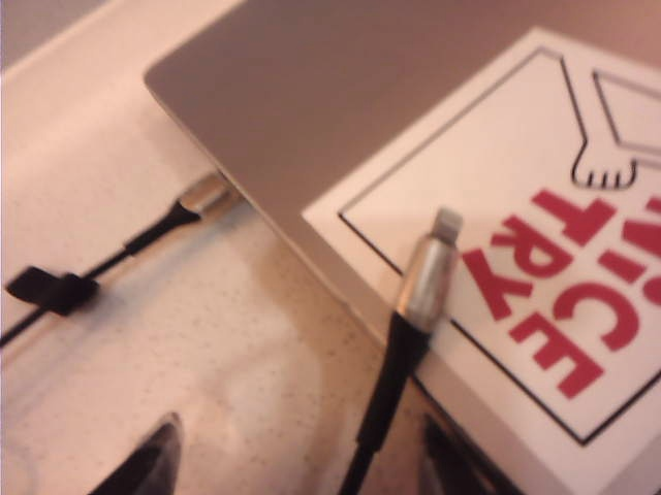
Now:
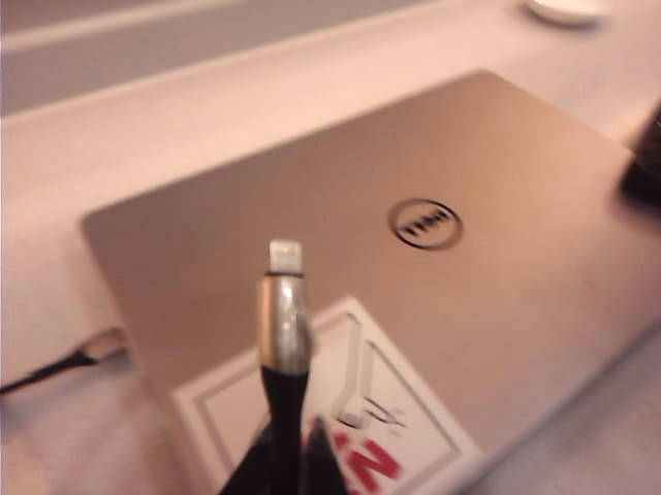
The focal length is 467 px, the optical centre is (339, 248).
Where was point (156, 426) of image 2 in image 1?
[293, 277]
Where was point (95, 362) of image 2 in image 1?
[197, 218]
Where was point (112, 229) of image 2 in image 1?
[180, 70]
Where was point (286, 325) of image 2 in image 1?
moved
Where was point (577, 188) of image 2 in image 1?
out of view
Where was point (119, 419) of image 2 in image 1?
[244, 279]
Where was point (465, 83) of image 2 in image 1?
out of view
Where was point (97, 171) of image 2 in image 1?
[160, 44]
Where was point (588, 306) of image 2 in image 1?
out of view
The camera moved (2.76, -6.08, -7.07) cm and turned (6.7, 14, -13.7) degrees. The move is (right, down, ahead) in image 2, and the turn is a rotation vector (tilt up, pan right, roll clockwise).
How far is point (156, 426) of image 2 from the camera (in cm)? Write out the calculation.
Match in image 1: (293, 277)
Lens distortion: small
Without the rotation = (293, 277) rotated by (-6.7, -14, 13.7) degrees = (159, 309)
Disparity in y = 309 - 426 = -117 px
Pixels from centre = 309 - 248 = 61 px
Depth = (focal length · move down - pixels from centre · move ahead) / disparity = (467 · (-6.08) - 61 · (-7.07)) / (-117) = (-2839.36 - (-431.27)) / (-117) = -2408.09 / (-117) = 20.6 cm
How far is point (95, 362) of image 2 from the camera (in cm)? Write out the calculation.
Match in image 1: (197, 218)
Lens distortion: small
Without the rotation = (197, 218) rotated by (-6.7, -14, 13.7) degrees = (68, 221)
Disparity in y = 221 - 362 = -141 px
Pixels from centre = 221 - 248 = -27 px
Depth = (focal length · move down - pixels from centre · move ahead) / disparity = (467 · (-6.08) - (-27) · (-7.07)) / (-141) = (-2839.36 - 190.89) / (-141) = -3030.25 / (-141) = 21.5 cm
